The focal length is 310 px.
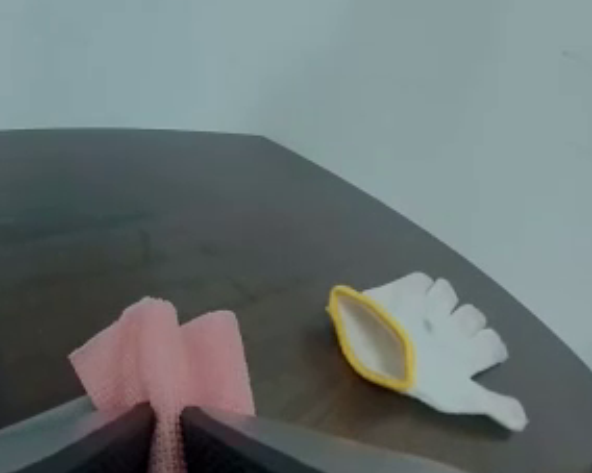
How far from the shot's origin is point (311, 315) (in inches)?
9.05

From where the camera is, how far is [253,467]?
0.221 feet

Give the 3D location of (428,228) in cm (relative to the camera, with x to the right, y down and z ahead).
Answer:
(21.2, -1.4, 53.5)

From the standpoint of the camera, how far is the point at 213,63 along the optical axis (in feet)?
2.100

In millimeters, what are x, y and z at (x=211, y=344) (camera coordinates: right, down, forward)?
(-33, 46, 126)

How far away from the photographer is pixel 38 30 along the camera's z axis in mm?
348

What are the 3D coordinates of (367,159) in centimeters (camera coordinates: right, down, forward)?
(12.8, -13.3, 58.2)

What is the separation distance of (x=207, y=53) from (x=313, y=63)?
224mm

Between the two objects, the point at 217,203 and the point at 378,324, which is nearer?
the point at 378,324

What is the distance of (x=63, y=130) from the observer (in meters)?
0.363

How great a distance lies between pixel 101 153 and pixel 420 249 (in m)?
0.432

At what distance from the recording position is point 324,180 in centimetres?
55.0

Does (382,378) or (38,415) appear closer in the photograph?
(38,415)

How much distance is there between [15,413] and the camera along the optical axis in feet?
0.270

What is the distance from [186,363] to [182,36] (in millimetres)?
663

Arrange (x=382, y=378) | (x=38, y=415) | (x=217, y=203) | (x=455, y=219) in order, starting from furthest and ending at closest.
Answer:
1. (x=455, y=219)
2. (x=217, y=203)
3. (x=382, y=378)
4. (x=38, y=415)

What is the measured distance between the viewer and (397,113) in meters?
0.542

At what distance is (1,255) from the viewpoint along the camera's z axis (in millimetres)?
141

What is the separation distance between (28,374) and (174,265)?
0.407ft

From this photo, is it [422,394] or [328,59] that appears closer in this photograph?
[422,394]

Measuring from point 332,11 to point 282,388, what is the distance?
0.653 m

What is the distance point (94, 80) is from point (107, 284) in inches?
18.34

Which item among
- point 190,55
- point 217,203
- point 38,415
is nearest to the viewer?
point 38,415
